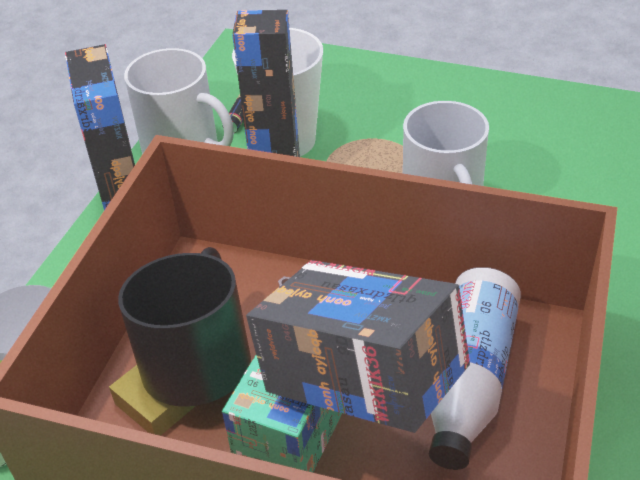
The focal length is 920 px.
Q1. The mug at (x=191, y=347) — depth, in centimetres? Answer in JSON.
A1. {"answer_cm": 68.0}

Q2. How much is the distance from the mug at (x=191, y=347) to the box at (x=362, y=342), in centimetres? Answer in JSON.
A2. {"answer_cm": 16.2}

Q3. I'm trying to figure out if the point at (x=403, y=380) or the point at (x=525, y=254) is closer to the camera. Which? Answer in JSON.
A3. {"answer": "point at (x=403, y=380)"}

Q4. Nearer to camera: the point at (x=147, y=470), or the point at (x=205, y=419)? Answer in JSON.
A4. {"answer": "point at (x=147, y=470)"}

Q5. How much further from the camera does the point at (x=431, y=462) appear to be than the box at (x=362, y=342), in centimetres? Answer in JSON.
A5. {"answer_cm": 13.5}

